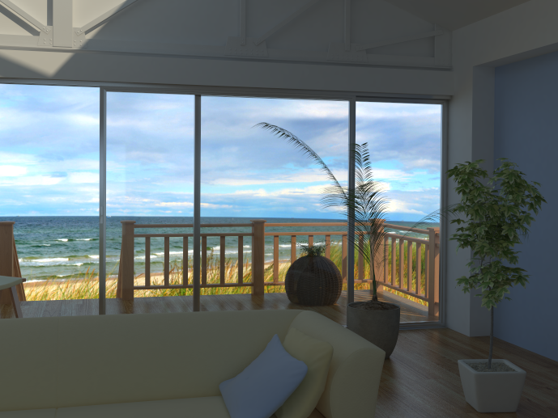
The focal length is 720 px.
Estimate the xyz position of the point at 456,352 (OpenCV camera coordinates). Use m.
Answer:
(1.31, 1.06, 5.35)

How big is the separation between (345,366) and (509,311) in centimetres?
338

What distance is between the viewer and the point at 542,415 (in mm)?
3964

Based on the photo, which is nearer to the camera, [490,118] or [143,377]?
[143,377]

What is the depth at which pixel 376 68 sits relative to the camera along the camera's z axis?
590 centimetres

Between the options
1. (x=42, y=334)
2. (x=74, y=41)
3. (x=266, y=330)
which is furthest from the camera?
(x=74, y=41)

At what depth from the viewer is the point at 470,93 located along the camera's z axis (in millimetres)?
5844

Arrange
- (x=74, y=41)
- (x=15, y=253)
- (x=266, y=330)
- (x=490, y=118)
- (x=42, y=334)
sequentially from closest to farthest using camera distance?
1. (x=42, y=334)
2. (x=266, y=330)
3. (x=74, y=41)
4. (x=490, y=118)
5. (x=15, y=253)

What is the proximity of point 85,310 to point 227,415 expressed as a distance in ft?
14.4

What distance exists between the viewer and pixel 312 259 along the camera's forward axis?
5.91 meters

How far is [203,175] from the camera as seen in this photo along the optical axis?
18.5 feet

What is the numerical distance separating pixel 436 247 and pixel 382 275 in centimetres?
55

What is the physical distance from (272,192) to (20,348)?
120 inches

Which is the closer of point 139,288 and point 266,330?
point 266,330

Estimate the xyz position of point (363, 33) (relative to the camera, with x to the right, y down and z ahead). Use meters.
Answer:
(0.70, -1.47, 5.97)

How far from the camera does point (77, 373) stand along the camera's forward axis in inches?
119

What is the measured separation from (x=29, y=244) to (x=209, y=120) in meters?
7.00

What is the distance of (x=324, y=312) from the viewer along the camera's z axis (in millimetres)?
5955

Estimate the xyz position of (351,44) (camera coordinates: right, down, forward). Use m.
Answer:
(0.59, -1.36, 5.89)

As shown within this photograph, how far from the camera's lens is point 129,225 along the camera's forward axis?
5514 mm

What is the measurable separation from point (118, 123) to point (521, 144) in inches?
121

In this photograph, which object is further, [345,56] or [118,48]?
[345,56]

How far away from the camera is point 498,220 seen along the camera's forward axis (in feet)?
13.2
